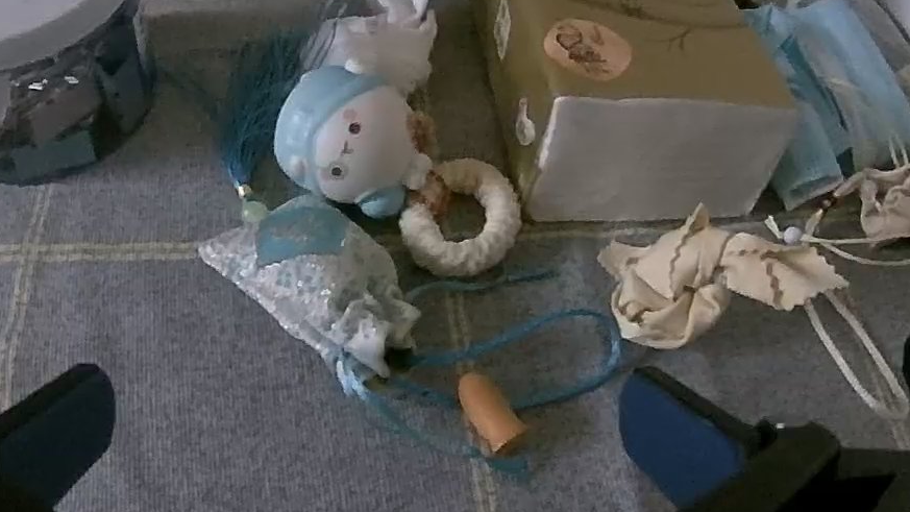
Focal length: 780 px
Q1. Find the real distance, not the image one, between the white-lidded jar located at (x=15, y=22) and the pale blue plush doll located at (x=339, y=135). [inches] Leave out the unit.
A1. 4.5

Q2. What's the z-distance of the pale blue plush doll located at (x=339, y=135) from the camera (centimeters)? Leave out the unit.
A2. 24.5

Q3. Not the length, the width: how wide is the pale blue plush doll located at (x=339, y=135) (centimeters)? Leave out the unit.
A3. 5.2

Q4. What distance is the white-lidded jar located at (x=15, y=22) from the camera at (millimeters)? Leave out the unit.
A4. 234

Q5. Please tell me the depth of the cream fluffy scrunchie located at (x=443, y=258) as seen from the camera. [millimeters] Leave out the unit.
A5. 247

